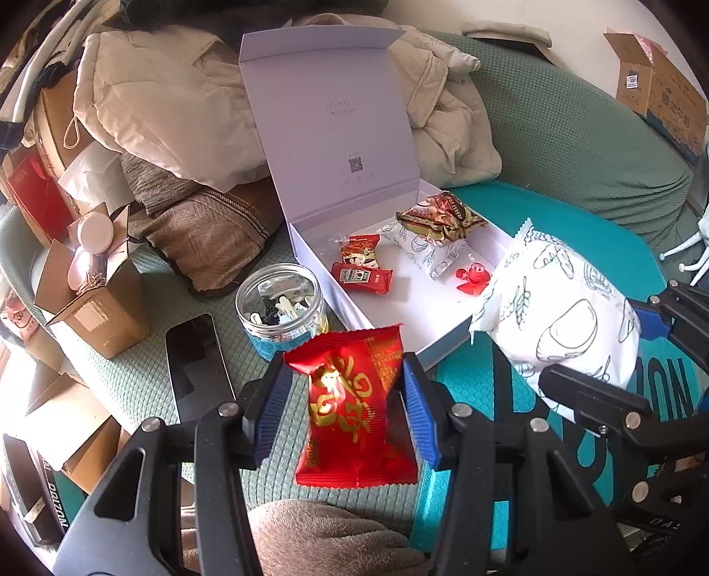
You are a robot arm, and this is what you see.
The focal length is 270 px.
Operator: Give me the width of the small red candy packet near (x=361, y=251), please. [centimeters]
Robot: 4.3 cm
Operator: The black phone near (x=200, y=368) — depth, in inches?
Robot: 10.1 in
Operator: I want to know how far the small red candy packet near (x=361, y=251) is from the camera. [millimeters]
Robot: 335 mm
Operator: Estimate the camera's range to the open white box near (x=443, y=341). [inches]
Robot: 8.9 in
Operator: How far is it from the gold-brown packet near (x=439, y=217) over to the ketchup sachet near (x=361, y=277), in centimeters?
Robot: 11.2 cm
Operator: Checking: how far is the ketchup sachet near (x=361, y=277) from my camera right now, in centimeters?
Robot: 31.3 cm
